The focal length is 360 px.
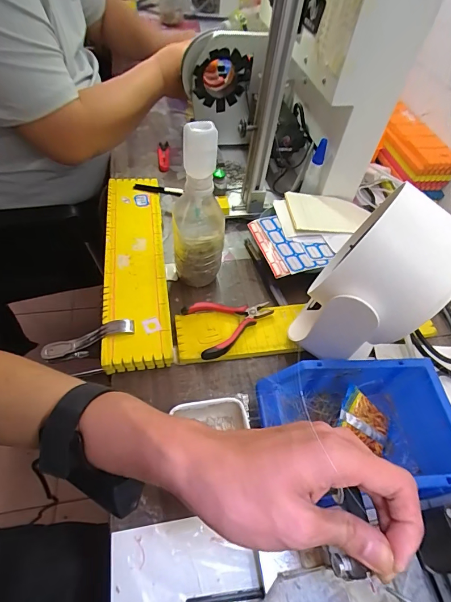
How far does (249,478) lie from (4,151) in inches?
25.68

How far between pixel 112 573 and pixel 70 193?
63.2 cm

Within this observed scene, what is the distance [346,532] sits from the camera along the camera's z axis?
0.195 metres

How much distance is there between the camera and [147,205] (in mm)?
576

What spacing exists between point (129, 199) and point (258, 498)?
50.7cm

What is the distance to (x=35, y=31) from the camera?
18.55 inches

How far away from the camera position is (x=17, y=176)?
0.625 meters

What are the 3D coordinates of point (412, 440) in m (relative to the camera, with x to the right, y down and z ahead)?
(0.204, 0.153, 0.390)

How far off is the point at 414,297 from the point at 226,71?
1.761ft

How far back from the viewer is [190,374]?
42.3cm

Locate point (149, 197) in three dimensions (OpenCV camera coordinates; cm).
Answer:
(-12.6, -17.2, 59.0)

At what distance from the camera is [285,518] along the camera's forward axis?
0.178 m

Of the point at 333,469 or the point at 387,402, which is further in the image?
the point at 387,402

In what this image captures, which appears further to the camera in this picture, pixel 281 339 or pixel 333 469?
pixel 281 339

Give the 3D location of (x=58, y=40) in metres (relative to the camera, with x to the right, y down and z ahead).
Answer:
(-0.237, -0.369, 0.506)

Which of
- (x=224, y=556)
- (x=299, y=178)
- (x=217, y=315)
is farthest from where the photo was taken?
(x=299, y=178)

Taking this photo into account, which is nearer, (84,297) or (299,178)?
(299,178)

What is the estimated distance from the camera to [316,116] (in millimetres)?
556

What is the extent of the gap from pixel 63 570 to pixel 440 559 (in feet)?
1.195

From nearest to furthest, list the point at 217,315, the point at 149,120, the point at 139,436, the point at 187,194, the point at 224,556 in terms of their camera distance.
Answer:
the point at 139,436, the point at 224,556, the point at 187,194, the point at 217,315, the point at 149,120

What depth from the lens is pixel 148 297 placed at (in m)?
0.467

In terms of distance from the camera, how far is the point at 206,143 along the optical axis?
0.358m

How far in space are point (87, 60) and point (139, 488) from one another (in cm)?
81.0
